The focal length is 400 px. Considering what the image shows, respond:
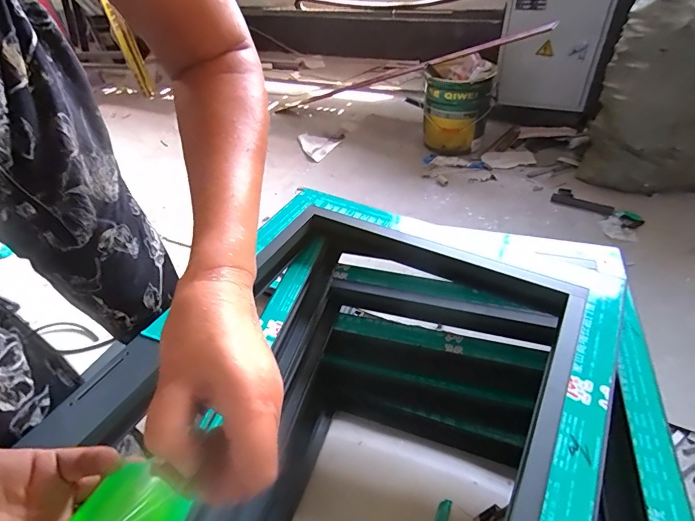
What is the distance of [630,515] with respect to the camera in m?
0.491

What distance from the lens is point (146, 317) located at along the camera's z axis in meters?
0.620

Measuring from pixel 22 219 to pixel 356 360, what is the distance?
1.912 ft

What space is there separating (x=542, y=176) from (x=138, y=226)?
59.70 inches

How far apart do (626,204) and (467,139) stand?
656 mm

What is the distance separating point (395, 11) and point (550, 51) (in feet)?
3.204

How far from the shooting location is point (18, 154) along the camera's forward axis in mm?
417

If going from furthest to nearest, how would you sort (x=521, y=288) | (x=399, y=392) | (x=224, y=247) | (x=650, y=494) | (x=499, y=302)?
(x=399, y=392)
(x=499, y=302)
(x=521, y=288)
(x=650, y=494)
(x=224, y=247)

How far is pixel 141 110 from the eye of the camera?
2476mm

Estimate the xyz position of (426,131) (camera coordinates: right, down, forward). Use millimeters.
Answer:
(364, -595, 1838)

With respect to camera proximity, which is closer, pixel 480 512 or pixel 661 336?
pixel 480 512

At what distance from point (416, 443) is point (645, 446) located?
0.480m

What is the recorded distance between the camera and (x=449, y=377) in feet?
2.498

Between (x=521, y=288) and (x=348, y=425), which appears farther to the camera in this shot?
(x=348, y=425)

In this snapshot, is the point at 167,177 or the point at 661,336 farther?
the point at 167,177

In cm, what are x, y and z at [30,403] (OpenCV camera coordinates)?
(-38.1, 17.3, 48.1)

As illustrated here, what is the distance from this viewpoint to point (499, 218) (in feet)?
4.725

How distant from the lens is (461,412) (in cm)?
77.0

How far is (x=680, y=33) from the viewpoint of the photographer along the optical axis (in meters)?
1.147

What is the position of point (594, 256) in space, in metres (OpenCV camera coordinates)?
(0.449, -0.007, 0.725)

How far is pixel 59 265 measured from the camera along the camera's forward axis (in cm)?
51.4

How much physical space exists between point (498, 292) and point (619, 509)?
316 millimetres

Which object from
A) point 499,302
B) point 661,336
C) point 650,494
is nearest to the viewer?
point 650,494
